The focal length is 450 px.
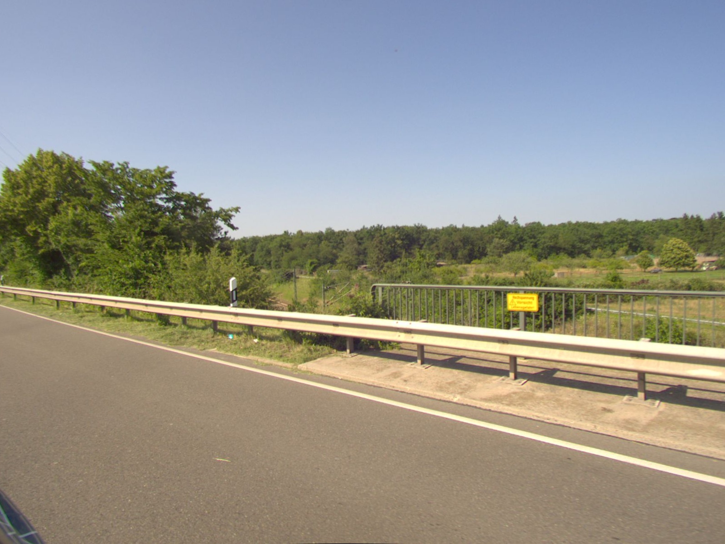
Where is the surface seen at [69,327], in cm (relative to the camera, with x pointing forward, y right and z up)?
(1176, -775, -144)

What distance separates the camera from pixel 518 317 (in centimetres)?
5198

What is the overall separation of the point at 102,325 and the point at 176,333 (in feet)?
11.6

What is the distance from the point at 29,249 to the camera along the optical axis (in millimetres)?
30919

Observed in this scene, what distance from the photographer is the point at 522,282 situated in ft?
178

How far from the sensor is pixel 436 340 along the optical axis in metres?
61.4

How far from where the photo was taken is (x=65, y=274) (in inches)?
1168

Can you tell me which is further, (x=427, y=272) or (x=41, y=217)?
(x=427, y=272)

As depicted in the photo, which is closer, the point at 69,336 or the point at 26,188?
the point at 69,336

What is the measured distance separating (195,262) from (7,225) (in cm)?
1986

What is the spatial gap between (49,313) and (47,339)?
702cm

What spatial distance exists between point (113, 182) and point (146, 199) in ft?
5.62

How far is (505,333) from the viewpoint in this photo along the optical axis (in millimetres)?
5625

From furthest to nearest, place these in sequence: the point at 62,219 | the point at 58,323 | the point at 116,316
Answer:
the point at 62,219, the point at 116,316, the point at 58,323

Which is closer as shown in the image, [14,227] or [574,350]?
[14,227]

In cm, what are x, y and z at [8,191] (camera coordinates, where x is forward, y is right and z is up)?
(2915, -2334, 519)

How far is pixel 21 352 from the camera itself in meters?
8.19

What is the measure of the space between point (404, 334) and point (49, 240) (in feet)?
161

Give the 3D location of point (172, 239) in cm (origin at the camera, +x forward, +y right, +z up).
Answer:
(2272, -967, 160)

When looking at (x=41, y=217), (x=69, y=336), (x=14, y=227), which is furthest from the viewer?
(x=14, y=227)

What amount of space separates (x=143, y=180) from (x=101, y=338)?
15827mm

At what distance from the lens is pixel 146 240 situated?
2130cm

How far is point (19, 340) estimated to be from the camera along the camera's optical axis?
9.53m
